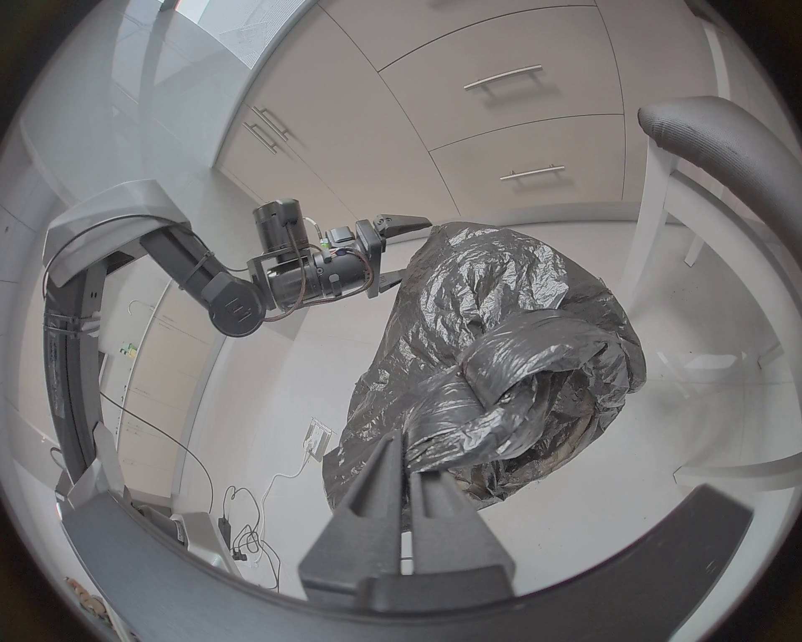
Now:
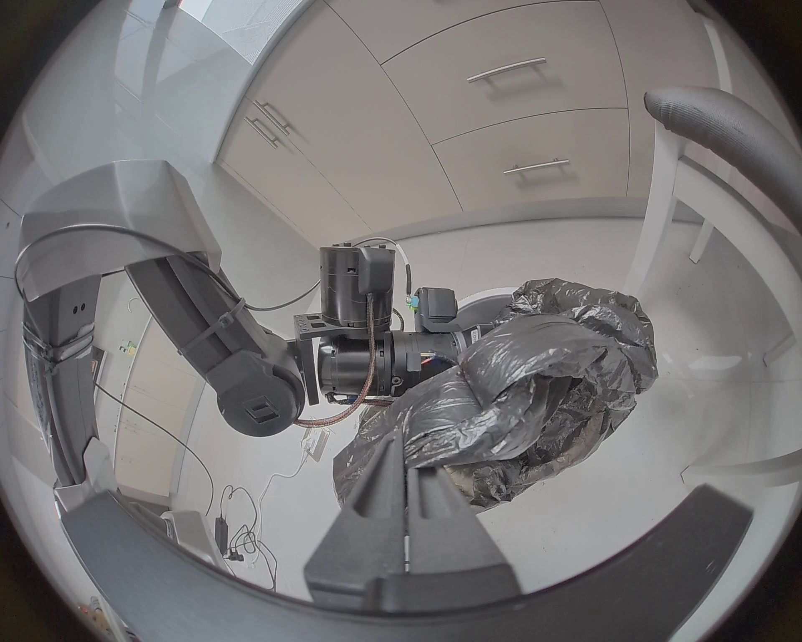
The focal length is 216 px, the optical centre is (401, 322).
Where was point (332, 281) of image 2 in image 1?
moved
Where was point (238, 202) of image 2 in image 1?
[238, 206]
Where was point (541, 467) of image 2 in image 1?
[530, 466]
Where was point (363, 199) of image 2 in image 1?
[362, 203]
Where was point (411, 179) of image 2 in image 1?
[409, 185]
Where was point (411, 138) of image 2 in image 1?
[409, 144]
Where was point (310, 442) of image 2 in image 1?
[312, 442]
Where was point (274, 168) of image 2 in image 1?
[273, 172]
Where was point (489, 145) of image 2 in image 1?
[486, 151]
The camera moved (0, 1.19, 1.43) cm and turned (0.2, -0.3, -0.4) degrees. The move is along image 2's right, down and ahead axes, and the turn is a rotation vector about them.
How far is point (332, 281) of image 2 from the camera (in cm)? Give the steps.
Same point in image 1: it moved, so can't triangulate
Depth by eye ≈ 16.5 cm
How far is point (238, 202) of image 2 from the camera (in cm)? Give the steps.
Same point in image 1: (238, 206)
Lens distortion: too large to triangulate
Depth by eye ≈ 72.5 cm
